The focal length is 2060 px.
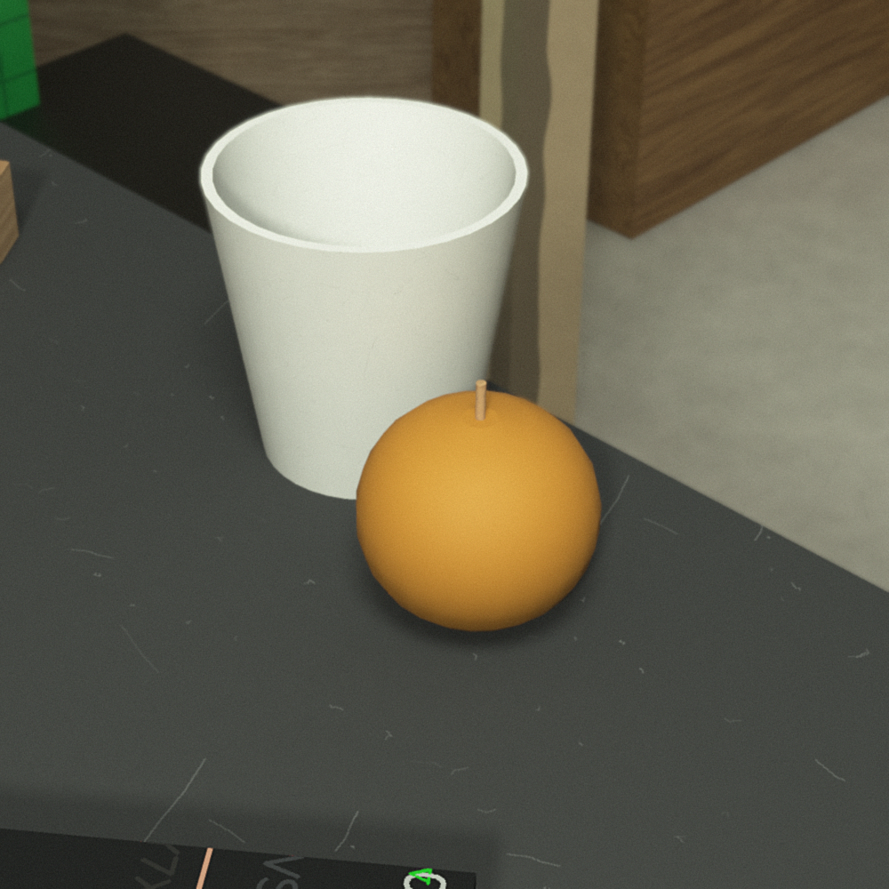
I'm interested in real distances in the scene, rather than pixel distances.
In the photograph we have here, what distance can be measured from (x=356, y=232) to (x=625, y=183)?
1866mm

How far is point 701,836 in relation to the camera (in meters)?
0.462

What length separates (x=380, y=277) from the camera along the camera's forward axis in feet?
1.667

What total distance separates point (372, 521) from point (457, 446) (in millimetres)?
28

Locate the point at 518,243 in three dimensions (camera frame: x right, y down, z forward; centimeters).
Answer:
(6.7, -18.3, 186.8)

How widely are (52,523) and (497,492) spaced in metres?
0.137

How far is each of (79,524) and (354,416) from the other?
81 mm

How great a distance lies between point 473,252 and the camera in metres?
0.516

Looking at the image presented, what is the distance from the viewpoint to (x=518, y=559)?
1.594ft

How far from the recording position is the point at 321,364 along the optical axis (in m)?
0.530

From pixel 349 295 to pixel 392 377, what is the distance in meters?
0.030

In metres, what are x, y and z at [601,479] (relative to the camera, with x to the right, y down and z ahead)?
(0.044, 0.010, 0.571)

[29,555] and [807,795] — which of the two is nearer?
[807,795]

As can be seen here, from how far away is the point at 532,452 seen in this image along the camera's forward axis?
0.490 m

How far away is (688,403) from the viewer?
2.179 m

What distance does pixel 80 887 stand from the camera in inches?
16.08

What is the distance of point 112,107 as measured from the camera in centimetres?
210.0

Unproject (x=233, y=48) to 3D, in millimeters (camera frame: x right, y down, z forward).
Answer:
(-276, -517, 2686)

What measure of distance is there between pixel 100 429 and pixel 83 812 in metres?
0.151

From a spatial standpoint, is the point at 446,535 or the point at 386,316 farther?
the point at 386,316

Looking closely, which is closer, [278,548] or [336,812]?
[336,812]
